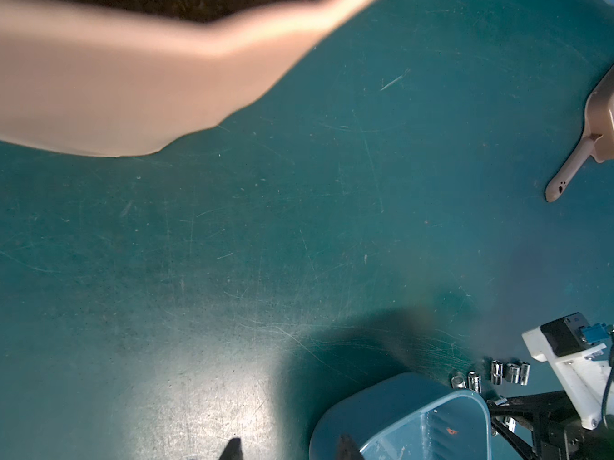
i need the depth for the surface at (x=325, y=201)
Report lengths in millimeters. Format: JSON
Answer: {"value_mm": 250}
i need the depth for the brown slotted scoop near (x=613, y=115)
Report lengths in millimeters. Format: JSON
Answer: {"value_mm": 378}
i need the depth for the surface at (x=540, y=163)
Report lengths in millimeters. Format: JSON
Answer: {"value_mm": 368}
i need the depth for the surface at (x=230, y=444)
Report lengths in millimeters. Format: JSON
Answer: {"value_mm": 82}
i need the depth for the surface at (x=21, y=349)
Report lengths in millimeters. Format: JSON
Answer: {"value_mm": 169}
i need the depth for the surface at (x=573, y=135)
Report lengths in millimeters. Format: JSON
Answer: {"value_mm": 388}
